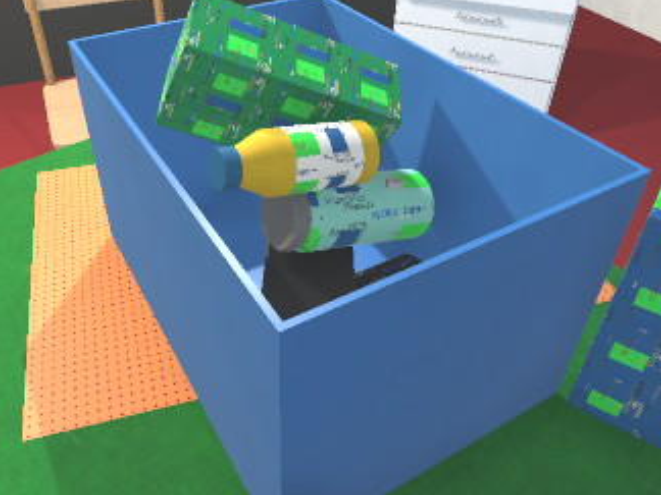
The z-distance from the camera to the jar at (x=349, y=214) is four hundred ninety millimetres.
A straight line from the box at (x=270, y=78) to the jar at (x=349, y=214) would be one hundred twenty-three millimetres long.
The box at (x=270, y=78) sits four hundred forty-nine millimetres from the camera.
Judging by eye, pixel (x=88, y=39) is five hundred eighteen millimetres from the camera.
Between pixel (x=415, y=361) and pixel (x=243, y=477), the one lying at greater depth is pixel (x=243, y=477).
The distance of pixel (x=415, y=361) from pixel (x=653, y=300) is about one hundred eighty-two millimetres.
